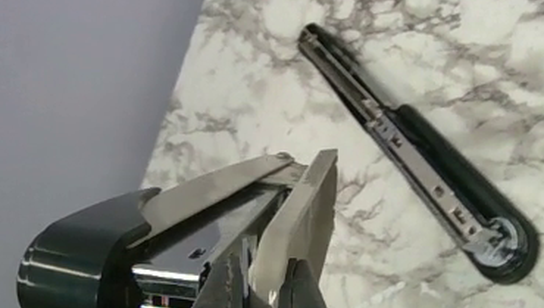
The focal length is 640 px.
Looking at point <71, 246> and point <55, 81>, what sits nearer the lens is point <71, 246>.
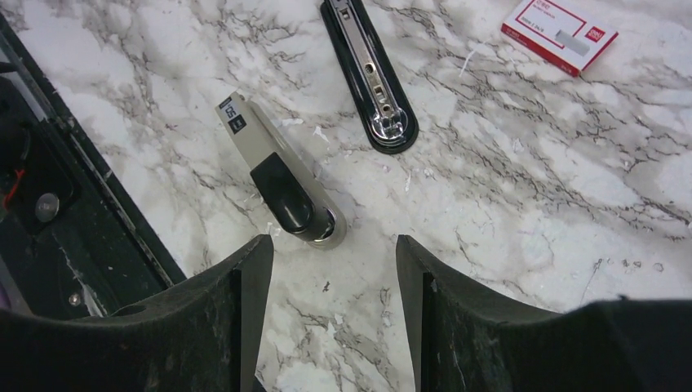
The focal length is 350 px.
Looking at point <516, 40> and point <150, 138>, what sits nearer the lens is point <516, 40>.
